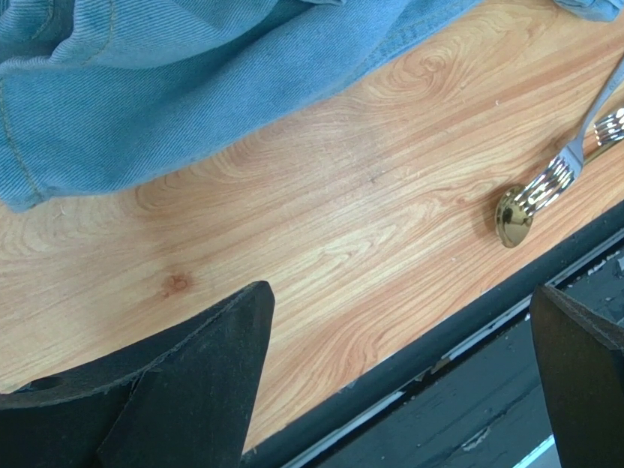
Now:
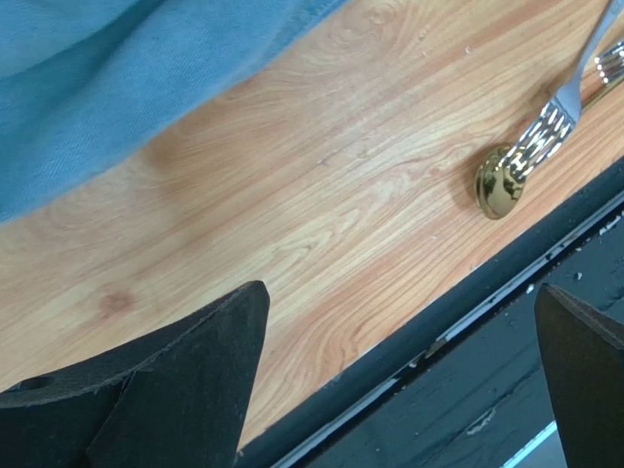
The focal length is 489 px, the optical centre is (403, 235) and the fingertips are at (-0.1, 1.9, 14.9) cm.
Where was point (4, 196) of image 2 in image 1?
[120, 169]
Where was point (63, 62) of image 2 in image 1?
[184, 64]
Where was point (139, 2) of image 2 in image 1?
[259, 25]
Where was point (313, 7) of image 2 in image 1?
[385, 50]
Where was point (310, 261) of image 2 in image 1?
[349, 267]
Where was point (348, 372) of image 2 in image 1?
[363, 379]
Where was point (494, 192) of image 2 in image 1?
[511, 221]
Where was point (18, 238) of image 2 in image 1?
[107, 213]
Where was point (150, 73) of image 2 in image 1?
[259, 81]
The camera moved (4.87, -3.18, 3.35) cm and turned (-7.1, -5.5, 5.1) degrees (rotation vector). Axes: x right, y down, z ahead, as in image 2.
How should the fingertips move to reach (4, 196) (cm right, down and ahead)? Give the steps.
In image 1: (120, 169)
Lens distortion: small
With the camera's turn undone = (120, 169) rotated by (7.1, 5.5, -5.1) degrees = (167, 134)
Shift in x = 167 - 4 = 163 px
Pixels from centre = 167 - 403 = -236 px
Depth = (focal length * move right - pixels from centre * move ahead) / shift = (489 * 4.87 - (-236) * 3.35) / 163 = (2381.43 - (-790.6)) / 163 = 3172.03 / 163 = 19.5 cm
Right of the camera: about -16.2 cm
Down from the camera: about -1.6 cm
Offset = (right, down, depth) - fingertips = (-16.2, -1.6, 19.5) - (-0.1, 1.9, 14.9) = (-16.1, -3.5, 4.6) cm
Between the fingers? no
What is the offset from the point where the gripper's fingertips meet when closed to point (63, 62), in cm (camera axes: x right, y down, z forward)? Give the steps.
In image 1: (184, 64)
Lens distortion: small
With the camera's turn undone = (184, 64) rotated by (7.1, 5.5, -5.1) degrees = (212, 20)
Shift in x = 212 - 63 = 149 px
Pixels from centre = 212 - 403 = -191 px
Depth = (focal length * move right - pixels from centre * move ahead) / shift = (489 * 4.87 - (-191) * 3.35) / 149 = (2381.43 - (-639.85)) / 149 = 3021.28 / 149 = 20.3 cm
Right of the camera: about -14.3 cm
Down from the camera: about -7.3 cm
Offset = (right, down, depth) - fingertips = (-14.3, -7.3, 20.3) - (-0.1, 1.9, 14.9) = (-14.2, -9.2, 5.4) cm
Between the fingers? no
